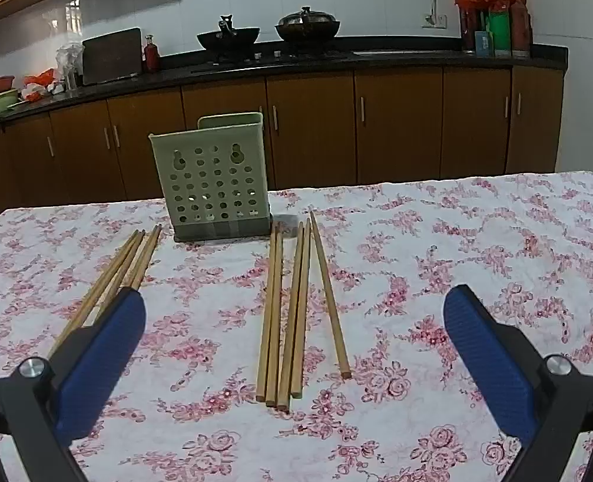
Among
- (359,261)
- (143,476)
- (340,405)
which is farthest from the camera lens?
(359,261)

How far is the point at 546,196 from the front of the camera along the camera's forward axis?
1.607ft

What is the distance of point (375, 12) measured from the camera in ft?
5.687

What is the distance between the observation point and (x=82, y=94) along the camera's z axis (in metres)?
1.474

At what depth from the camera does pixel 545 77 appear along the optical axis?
54.36 inches

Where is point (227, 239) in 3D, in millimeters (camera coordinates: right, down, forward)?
(-88, -1, 457)

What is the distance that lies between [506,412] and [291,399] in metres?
0.200

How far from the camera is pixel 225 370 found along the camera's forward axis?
0.275 metres

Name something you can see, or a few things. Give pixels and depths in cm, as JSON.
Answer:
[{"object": "pale green perforated utensil holder", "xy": [214, 184], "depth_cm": 41.9}]

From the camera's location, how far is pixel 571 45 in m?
1.242

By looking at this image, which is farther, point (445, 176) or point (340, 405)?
point (445, 176)

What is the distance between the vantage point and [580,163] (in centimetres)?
141.3

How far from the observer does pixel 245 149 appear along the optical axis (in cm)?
39.9

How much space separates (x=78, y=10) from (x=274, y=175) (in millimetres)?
1718

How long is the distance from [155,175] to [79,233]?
1.225 meters

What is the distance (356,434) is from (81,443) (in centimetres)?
19.8

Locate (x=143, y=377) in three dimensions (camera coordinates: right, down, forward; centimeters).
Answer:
(-12.4, 11.7, 26.6)

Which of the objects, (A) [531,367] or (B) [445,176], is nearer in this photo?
(A) [531,367]
